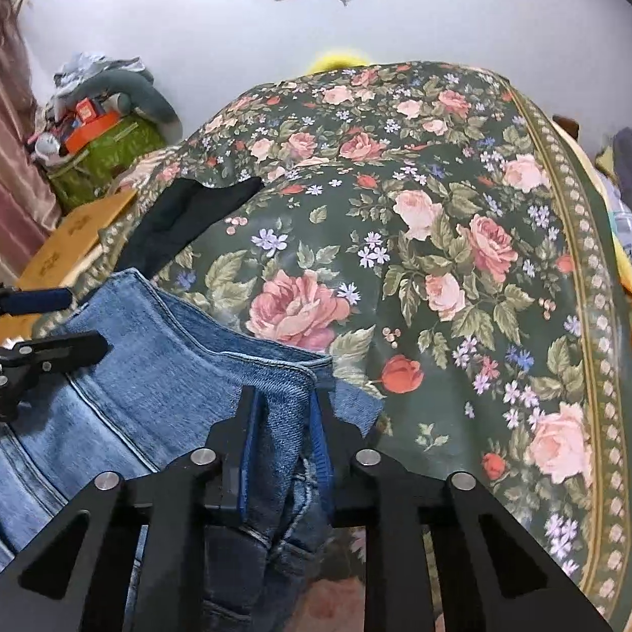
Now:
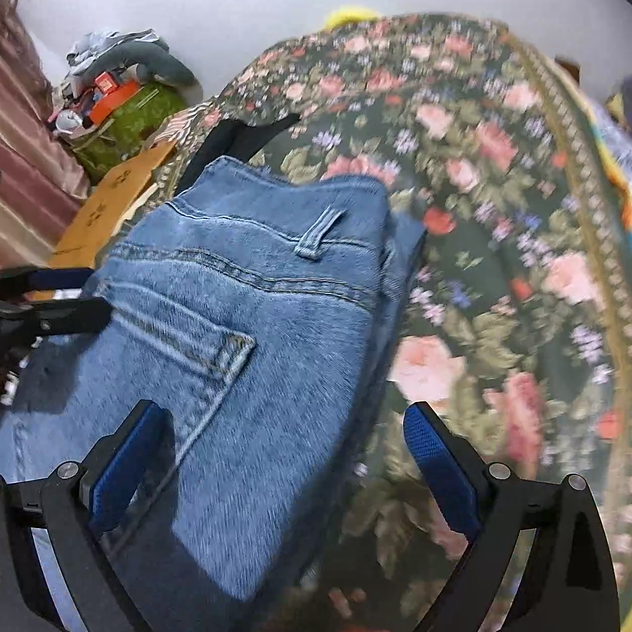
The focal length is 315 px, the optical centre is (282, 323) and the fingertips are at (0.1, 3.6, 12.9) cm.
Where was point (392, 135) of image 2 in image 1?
[356, 240]
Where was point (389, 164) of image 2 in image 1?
[347, 287]
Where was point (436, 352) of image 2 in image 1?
[352, 599]
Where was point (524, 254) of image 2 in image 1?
[510, 409]
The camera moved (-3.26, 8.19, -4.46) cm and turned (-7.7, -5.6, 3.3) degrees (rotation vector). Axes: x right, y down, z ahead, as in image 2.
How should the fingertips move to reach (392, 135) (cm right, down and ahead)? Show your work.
Same point in image 1: (356, 240)
Lens distortion: too large to triangulate
Depth ≈ 23.4 cm
Right of the camera ≈ 9.9 cm
Down from the camera ≈ -16.9 cm
Offset = (right, down, depth) − fingertips = (9.9, -16.9, 23.4) − (0.1, 3.6, 12.9) = (9.8, -20.5, 10.5) cm
Between the fingers? no
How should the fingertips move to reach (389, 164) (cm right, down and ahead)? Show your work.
Same point in image 1: (347, 287)
Lens distortion: too large to triangulate
Depth ≈ 22.7 cm
Right of the camera ≈ 8.9 cm
Down from the camera ≈ -13.2 cm
Offset = (right, down, depth) − fingertips = (8.9, -13.2, 22.7) − (0.1, 3.6, 12.9) = (8.8, -16.8, 9.8) cm
Between the fingers? no
